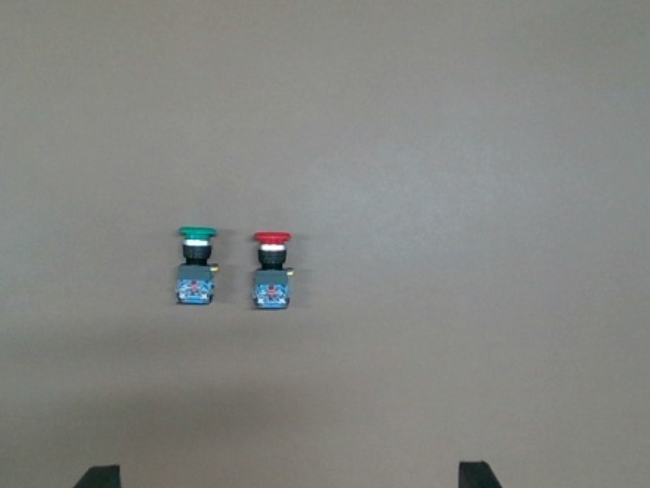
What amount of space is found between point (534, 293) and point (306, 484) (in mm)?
324

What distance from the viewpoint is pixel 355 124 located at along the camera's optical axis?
0.61 meters

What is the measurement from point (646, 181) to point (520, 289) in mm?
183

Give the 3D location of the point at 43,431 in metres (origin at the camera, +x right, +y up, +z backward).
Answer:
(-0.300, -0.200, -0.601)

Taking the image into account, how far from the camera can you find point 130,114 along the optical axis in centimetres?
60.5

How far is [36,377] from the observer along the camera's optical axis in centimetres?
60.1

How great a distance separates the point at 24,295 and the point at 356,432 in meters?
0.38

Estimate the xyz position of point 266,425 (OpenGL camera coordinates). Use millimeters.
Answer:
(-63, -196, -610)

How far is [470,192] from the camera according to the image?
618 millimetres

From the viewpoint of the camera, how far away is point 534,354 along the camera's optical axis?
621 millimetres

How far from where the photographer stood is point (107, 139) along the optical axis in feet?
1.98

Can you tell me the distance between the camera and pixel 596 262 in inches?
24.54

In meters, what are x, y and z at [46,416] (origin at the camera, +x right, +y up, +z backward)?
(-0.297, -0.184, -0.601)

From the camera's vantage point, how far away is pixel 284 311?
611mm

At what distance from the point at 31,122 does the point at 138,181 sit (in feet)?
0.41

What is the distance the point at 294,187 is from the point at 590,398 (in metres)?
0.40

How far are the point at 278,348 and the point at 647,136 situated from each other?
46.5 centimetres

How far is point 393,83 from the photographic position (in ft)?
2.02
